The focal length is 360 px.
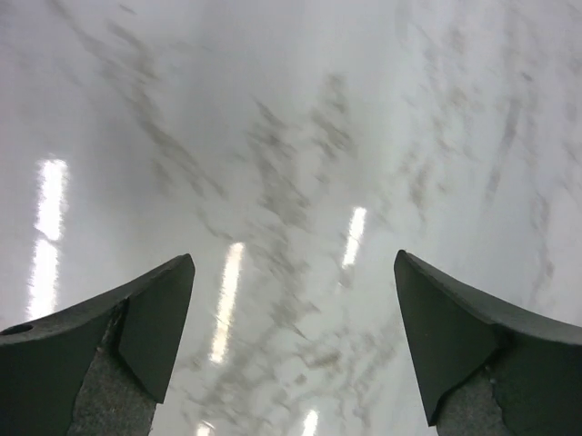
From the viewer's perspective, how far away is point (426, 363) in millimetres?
114

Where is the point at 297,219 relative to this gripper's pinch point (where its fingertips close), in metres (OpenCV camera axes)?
(0.003, -0.019, 0.063)

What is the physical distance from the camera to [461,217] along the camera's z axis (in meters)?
0.268

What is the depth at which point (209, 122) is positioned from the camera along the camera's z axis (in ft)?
0.592

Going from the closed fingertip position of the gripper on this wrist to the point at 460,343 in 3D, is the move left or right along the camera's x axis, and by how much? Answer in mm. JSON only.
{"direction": "right", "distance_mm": 44}

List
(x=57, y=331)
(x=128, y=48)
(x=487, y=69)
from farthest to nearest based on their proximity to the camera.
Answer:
(x=487, y=69), (x=128, y=48), (x=57, y=331)

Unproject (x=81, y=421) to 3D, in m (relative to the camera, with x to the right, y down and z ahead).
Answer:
(-0.045, 0.043, 0.074)

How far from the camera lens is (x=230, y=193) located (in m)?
0.193

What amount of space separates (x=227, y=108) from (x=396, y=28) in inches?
4.49

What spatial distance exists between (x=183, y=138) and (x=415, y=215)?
16.1 cm

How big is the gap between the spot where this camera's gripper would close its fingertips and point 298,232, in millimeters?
67

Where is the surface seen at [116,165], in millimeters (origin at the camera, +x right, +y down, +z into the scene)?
(-85, -26, 168)

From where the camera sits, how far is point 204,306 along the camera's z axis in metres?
0.201

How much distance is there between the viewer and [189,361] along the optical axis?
20.5 centimetres

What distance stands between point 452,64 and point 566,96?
12.8cm

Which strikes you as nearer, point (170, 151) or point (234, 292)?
point (170, 151)

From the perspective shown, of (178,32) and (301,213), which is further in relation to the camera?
(301,213)

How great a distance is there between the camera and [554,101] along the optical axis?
281mm

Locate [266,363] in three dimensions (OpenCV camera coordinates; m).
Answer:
(-0.019, 0.092, 0.227)

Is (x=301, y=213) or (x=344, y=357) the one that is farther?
(x=344, y=357)

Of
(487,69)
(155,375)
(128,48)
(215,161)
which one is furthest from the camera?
(487,69)

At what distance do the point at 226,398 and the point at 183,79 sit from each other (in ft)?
0.612

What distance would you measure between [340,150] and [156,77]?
107 mm

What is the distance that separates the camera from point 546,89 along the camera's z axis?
0.274 meters

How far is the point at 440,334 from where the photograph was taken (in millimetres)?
103

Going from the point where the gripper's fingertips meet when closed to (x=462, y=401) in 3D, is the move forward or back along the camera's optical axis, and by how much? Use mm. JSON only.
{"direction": "back", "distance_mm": 59}

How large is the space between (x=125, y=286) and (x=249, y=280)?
106mm
